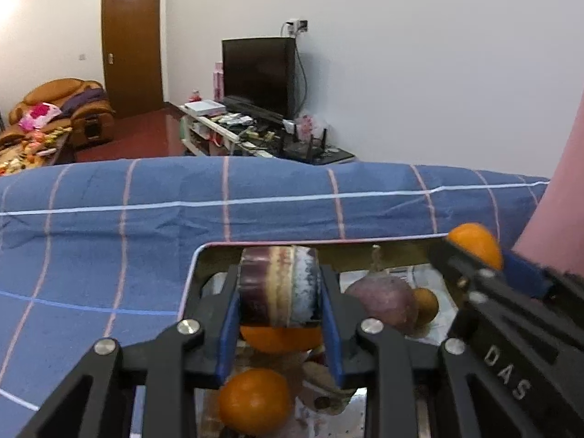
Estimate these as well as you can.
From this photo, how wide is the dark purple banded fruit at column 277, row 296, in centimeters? 2.8 centimeters
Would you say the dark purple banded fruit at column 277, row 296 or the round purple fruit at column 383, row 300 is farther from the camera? The round purple fruit
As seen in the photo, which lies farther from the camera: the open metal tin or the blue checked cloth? The blue checked cloth
